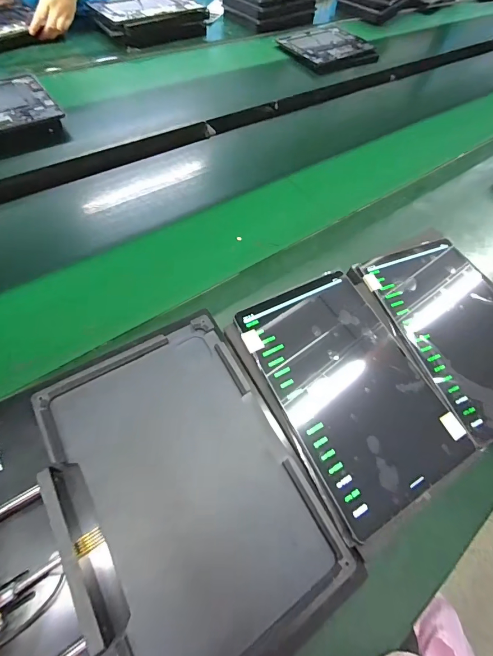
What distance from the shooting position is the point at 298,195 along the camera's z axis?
637 millimetres

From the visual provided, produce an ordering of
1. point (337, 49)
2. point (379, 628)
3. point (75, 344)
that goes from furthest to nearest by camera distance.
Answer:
point (337, 49) → point (75, 344) → point (379, 628)

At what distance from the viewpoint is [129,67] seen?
78.6 centimetres

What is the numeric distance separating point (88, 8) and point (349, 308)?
3.233 ft

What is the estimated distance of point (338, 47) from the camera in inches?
33.50

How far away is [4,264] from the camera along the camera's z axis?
0.626 meters

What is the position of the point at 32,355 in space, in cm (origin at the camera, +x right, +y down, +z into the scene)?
(-25.4, 2.9, 43.8)

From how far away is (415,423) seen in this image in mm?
391

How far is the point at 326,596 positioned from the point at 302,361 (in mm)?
202

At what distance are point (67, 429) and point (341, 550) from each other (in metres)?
0.273

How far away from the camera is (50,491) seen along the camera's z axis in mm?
312

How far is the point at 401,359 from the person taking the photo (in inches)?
16.56

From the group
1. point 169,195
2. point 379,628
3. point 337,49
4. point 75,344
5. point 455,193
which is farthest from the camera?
point 337,49

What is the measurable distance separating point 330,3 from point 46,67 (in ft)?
3.445

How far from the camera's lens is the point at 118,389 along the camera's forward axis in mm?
376

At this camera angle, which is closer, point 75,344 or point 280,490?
point 280,490

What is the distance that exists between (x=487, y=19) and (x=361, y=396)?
2053mm

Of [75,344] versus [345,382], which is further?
[75,344]

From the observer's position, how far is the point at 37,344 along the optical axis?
0.444m

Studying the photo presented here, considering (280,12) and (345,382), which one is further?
(280,12)

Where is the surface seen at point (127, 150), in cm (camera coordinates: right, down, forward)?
(-22.1, -33.3, 62.6)

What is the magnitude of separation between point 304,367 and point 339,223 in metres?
0.279

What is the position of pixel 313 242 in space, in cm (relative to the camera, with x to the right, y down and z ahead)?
(10.4, -13.5, 52.8)
